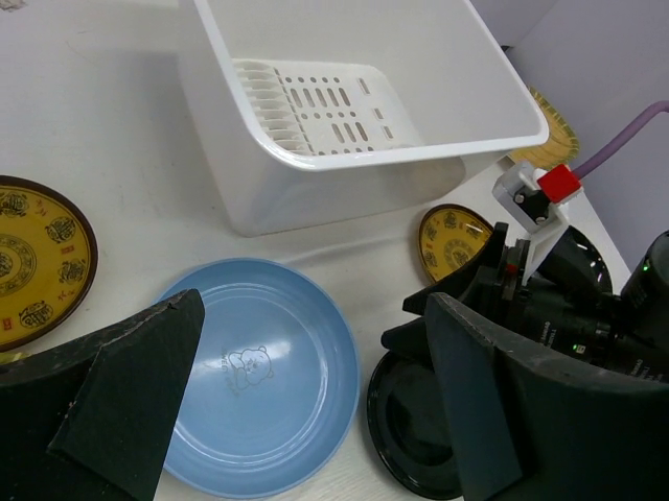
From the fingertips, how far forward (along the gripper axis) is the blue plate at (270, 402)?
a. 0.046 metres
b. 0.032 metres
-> a. 0.046 metres
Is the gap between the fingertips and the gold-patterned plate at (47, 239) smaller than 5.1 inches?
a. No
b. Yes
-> a. No
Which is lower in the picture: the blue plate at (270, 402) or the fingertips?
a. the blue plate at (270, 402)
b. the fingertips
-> a. the blue plate at (270, 402)
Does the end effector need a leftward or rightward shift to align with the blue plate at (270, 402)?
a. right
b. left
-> b. left
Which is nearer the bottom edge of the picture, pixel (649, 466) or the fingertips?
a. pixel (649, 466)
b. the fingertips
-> a. pixel (649, 466)
